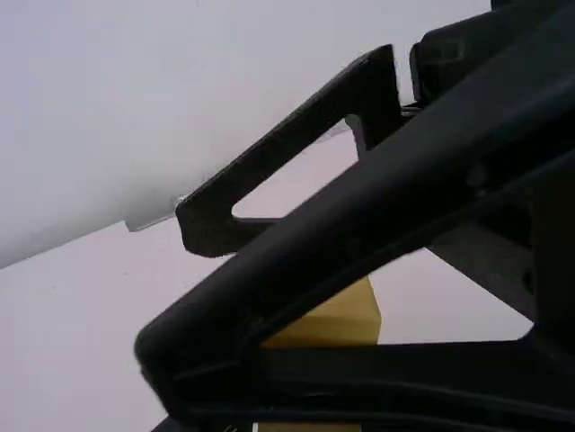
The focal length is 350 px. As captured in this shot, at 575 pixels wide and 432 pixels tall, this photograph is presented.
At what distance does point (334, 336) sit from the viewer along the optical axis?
0.215ft

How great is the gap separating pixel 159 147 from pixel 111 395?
0.269m

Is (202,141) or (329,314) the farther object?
(202,141)

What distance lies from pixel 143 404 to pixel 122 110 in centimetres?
28.7

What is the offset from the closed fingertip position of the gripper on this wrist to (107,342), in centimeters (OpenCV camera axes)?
(-15.8, 6.8, 19.7)

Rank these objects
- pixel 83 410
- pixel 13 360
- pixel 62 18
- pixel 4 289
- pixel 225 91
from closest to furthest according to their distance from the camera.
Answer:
pixel 83 410
pixel 13 360
pixel 62 18
pixel 4 289
pixel 225 91

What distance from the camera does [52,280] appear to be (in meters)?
0.346

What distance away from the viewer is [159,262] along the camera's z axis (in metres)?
0.359

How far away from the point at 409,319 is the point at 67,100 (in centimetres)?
37.9

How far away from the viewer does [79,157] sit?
371 millimetres

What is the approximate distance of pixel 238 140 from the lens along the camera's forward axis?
474 millimetres

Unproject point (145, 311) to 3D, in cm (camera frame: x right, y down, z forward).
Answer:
(-13.4, 8.3, 31.4)

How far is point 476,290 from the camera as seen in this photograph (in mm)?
321

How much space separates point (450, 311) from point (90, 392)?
296mm

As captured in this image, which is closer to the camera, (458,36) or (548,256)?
(548,256)

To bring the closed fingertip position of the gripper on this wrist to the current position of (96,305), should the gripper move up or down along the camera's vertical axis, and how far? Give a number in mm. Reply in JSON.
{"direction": "down", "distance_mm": 45}

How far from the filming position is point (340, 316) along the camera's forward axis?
0.066 meters

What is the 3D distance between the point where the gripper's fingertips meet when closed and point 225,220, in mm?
41

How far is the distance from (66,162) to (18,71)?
0.092m

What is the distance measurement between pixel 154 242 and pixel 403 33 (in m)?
0.479

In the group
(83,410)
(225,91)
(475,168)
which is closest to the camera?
(475,168)

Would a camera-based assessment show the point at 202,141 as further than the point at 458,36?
Yes

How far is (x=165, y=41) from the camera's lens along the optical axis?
0.361 metres

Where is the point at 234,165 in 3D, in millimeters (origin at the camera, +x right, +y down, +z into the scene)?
(-17, -15, 99)

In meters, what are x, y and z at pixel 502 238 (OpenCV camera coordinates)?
(0.048, 0.004, 0.081)

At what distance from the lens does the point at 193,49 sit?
380 mm

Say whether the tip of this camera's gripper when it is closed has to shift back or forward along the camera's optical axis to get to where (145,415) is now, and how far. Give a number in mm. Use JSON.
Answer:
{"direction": "forward", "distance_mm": 152}
